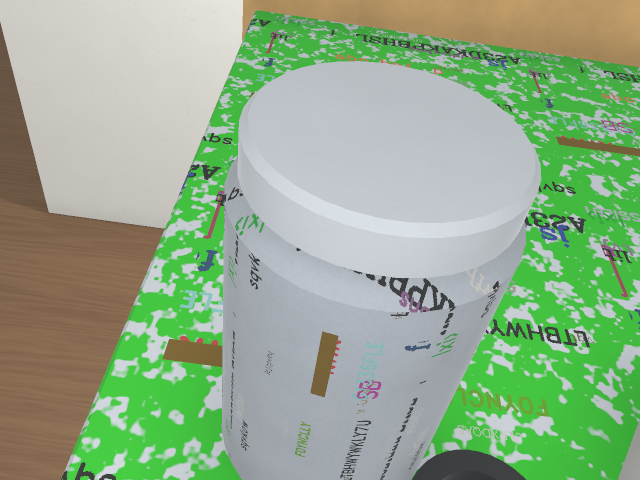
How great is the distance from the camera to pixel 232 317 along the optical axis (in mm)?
152

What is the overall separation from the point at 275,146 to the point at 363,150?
0.062 feet

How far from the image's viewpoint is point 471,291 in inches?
4.89

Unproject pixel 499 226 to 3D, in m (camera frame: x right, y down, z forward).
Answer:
(0.035, -0.003, 0.115)

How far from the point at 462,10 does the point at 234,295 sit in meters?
0.43

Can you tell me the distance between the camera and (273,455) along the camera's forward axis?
171mm

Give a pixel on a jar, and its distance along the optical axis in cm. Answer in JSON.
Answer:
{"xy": [362, 264], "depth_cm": 11.5}

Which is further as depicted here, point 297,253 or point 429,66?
point 429,66

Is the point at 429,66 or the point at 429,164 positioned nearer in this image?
the point at 429,164

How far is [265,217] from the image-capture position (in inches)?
4.82

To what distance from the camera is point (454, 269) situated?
118 mm

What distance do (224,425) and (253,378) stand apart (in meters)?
0.05

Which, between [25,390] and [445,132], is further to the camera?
[25,390]

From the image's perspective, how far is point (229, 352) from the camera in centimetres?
16.5

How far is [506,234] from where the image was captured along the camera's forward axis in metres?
0.12

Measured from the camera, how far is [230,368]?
16.8cm

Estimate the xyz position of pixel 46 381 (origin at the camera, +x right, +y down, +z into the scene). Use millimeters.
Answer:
(-560, 290, 1197)

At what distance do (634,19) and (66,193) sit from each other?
137.2 cm
